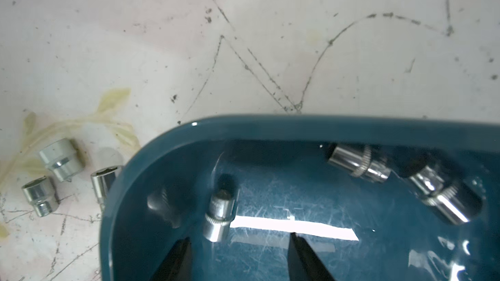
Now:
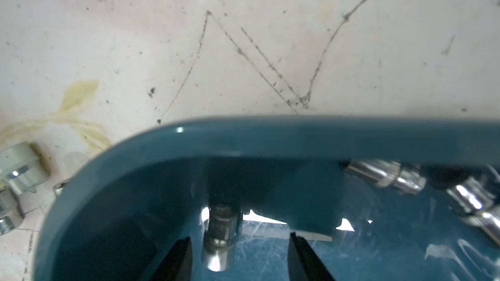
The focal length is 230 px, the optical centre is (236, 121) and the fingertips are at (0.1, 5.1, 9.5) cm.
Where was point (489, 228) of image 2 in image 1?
[442, 206]
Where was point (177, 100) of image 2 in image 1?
[195, 105]
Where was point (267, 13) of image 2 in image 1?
[269, 37]
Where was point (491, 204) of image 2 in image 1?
[442, 186]
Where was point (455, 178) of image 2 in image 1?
[416, 168]
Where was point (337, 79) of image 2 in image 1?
[324, 91]
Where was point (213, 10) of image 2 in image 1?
[225, 34]
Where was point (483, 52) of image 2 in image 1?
[437, 71]
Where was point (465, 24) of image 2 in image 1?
[422, 49]
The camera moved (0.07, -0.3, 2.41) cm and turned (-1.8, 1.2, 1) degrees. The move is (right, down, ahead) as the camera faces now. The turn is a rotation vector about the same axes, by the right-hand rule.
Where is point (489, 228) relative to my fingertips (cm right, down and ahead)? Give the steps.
In image 1: (442, 206)
Lens distortion: small
Corrected for the turn = (442, 206) rotated by (1.8, -1.2, -1) degrees = (433, 193)
Disparity in x = 433 − 489 = -56 px
Pixels from centre = 433 − 236 = 197 px
Depth = (focal length × move right − pixels from centre × move ahead) ÷ disparity = (230 × 0.07 − 197 × 2.41) ÷ (-56) = (16.1 − 474.77) ÷ (-56) = -458.67 ÷ (-56) = 8.2 cm
Right of the camera ≈ 9.0 cm
Down from the camera ≈ 3.6 cm
Offset = (right, down, depth) − fingertips = (9.0, 3.6, 8.2) − (0.1, 5.1, 9.5) = (8.9, -1.5, -1.3) cm
Would closing now pinch that exact spot? no
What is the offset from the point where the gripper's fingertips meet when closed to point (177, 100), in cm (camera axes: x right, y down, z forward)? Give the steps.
In image 1: (195, 105)
Lens distortion: small, but non-square pixels can throw off triangulation
Depth by eye ≈ 11.1 cm
Right of the camera = (x − centre x) × depth ÷ focal length = (177 − 236) × 11.1 ÷ 230 = -2.8 cm
Down from the camera = (y − centre y) × depth ÷ focal length = (100 − 121) × 11.1 ÷ 230 = -1.0 cm
Offset = (right, down, depth) − fingertips = (-2.8, -1.0, 11.1) − (0.1, 5.1, 9.5) = (-2.9, -6.1, 1.6) cm
Would closing now pinch that exact spot? no
